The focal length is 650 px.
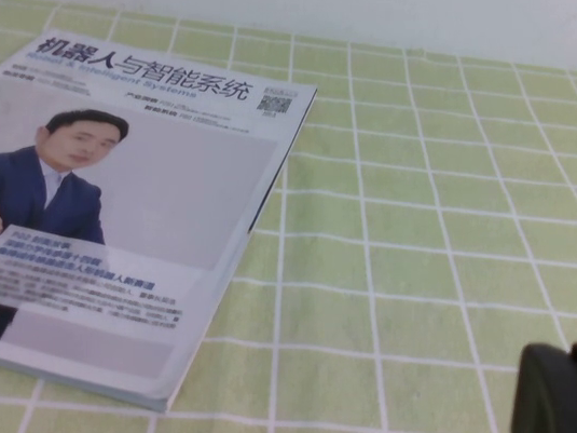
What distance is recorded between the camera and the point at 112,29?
53.3 centimetres

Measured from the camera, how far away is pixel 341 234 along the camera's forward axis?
0.374 m

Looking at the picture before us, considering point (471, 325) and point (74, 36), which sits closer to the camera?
point (471, 325)

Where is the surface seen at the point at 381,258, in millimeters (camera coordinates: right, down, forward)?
(52, 23, 363)

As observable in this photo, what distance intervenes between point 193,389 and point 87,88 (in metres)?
0.259

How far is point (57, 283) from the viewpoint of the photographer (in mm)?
319

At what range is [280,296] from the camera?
0.332m

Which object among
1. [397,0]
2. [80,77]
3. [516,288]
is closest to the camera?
[516,288]

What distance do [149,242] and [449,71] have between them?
323 millimetres

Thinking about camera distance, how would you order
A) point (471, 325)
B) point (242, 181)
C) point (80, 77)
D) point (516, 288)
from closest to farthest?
point (471, 325)
point (516, 288)
point (242, 181)
point (80, 77)

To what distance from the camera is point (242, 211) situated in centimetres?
37.8

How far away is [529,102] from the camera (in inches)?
20.79

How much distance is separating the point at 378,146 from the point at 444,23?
0.175 metres

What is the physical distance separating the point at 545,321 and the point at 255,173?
0.188m

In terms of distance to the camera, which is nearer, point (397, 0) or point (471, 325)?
point (471, 325)

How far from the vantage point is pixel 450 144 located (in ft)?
1.525

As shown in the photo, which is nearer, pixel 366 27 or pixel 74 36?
pixel 74 36

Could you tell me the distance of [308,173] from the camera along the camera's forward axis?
0.417 metres

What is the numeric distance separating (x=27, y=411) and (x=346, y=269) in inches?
6.62

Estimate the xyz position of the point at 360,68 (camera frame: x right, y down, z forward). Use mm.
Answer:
(60, -122, 538)

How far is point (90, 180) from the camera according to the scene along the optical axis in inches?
15.01

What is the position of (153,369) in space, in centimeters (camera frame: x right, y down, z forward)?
(-5.9, 6.7, 28.8)

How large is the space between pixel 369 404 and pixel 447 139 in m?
0.241
